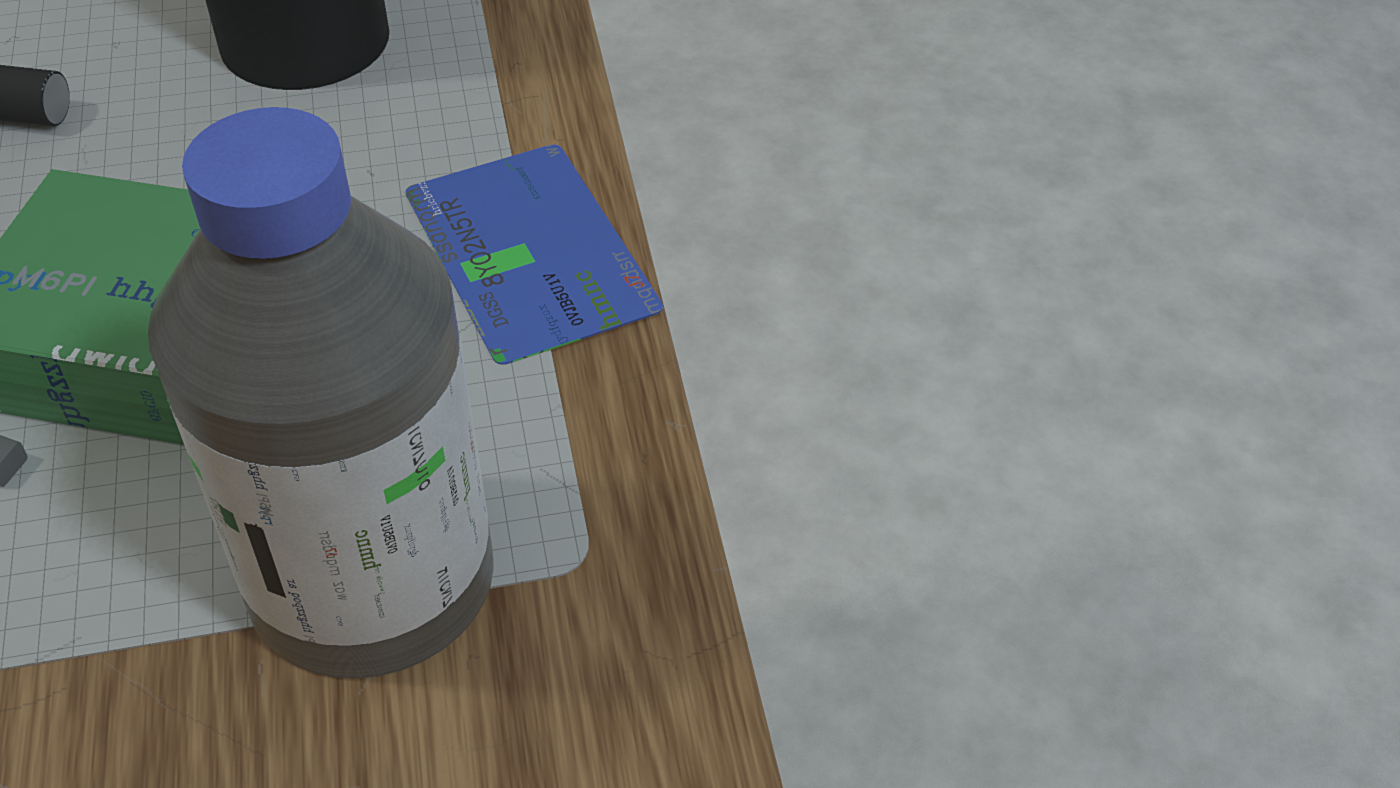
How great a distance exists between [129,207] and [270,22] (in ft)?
0.318

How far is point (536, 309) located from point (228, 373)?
0.540 feet

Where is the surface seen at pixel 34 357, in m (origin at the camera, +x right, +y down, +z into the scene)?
(-0.177, -0.010, 0.417)

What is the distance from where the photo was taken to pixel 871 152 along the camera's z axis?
160.9 cm

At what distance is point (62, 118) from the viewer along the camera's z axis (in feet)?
1.724

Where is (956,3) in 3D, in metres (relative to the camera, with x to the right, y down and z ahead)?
(0.293, -0.445, 1.784)

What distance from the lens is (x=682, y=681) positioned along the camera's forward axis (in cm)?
38.6

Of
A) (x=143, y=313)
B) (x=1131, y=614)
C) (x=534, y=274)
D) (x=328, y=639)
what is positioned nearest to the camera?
(x=328, y=639)

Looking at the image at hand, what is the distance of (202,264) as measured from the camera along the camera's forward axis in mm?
311

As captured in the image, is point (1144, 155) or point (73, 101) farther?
point (1144, 155)

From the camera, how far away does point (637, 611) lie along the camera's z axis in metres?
0.399

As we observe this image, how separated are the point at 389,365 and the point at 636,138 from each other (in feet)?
4.358

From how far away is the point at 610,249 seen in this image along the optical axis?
486 mm

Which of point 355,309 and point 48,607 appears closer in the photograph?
point 355,309

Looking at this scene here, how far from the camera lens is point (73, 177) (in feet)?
1.518

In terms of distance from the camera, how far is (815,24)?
69.11 inches

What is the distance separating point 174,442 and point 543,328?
0.357 feet
